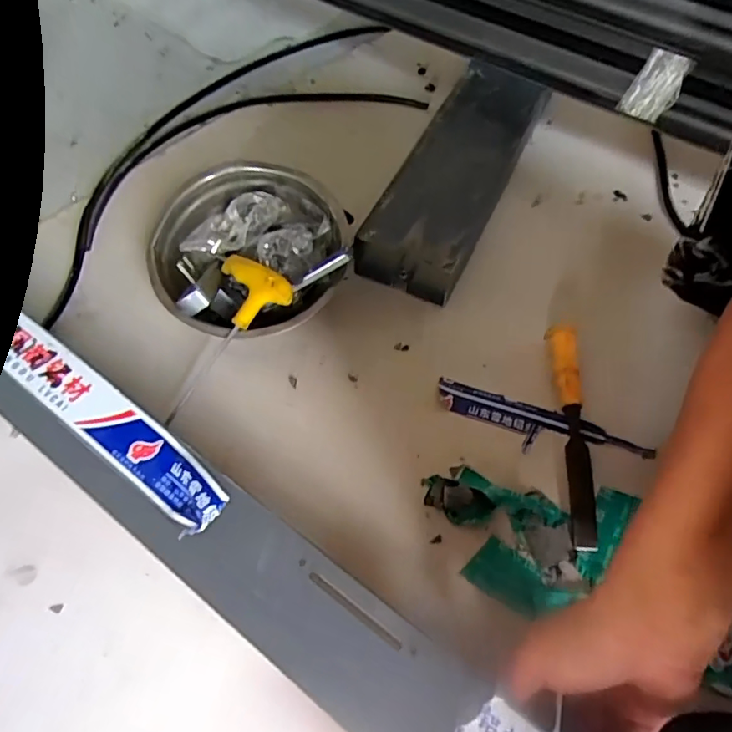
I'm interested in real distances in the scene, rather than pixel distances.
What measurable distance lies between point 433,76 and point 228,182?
14.09 inches

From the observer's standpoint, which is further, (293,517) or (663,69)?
(663,69)

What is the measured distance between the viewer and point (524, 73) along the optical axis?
2.157 ft

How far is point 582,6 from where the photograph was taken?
58.8 centimetres

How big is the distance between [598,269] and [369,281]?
258 millimetres

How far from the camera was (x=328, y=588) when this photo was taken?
1.075 ft

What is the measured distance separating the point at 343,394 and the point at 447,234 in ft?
0.597

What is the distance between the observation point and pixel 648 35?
56.8cm

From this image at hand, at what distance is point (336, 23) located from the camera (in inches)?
31.94

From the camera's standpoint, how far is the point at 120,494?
35.5 cm

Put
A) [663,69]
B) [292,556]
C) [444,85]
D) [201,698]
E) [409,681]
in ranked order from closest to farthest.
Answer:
[409,681]
[292,556]
[201,698]
[663,69]
[444,85]

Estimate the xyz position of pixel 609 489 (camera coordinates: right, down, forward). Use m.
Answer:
(0.205, 0.104, 0.456)

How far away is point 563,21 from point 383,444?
1.696 ft

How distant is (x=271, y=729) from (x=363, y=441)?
0.218 metres

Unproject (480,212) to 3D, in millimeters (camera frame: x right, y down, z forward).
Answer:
(112, -149, 526)

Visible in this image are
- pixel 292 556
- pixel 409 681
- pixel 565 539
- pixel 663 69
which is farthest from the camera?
pixel 663 69

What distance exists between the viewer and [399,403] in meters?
0.493

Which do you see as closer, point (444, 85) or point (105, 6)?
point (444, 85)

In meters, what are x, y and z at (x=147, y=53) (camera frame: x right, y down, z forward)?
(-0.306, -0.437, 0.757)

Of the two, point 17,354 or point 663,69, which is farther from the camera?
point 663,69

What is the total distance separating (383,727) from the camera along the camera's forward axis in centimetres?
29.2

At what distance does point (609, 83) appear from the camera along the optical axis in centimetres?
61.7

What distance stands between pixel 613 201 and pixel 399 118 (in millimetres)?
290
